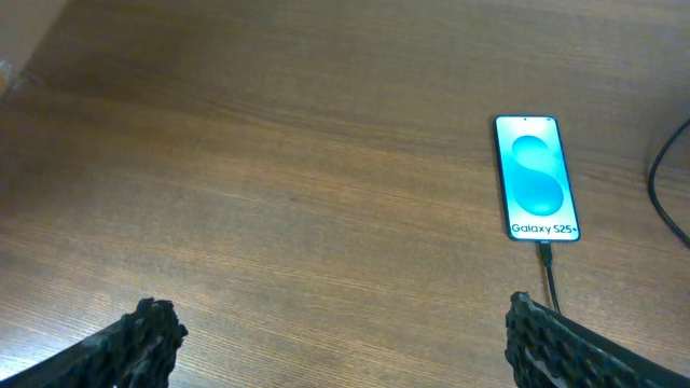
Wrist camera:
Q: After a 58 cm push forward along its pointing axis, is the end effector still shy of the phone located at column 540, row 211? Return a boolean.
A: false
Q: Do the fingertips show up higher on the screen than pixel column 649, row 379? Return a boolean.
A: true
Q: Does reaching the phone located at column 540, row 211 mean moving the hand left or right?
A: right
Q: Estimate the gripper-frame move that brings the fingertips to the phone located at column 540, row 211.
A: right 21.6 cm; down 11.5 cm; forward 26.9 cm
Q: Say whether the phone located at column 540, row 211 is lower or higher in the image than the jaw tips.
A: higher
